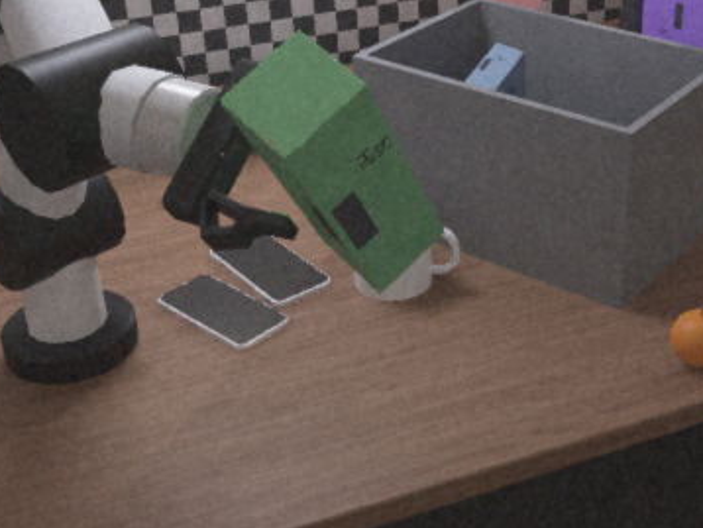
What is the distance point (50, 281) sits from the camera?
122.5 centimetres

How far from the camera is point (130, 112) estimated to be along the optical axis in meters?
0.885

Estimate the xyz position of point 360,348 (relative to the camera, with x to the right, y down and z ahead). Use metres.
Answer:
(0.010, 0.090, 1.275)

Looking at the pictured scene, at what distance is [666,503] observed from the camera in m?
2.013

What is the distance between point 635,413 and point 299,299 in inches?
16.31

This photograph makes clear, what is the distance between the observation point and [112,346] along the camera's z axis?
126.3 centimetres

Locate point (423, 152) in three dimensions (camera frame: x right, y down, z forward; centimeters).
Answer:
(8.5, -13.3, 139.6)

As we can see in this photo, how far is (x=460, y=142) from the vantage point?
1.349m

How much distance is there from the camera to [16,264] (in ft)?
3.884

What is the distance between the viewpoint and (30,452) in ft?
3.852

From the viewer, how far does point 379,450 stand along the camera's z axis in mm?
1134

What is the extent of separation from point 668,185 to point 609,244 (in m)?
0.106

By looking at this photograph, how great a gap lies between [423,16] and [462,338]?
0.842m
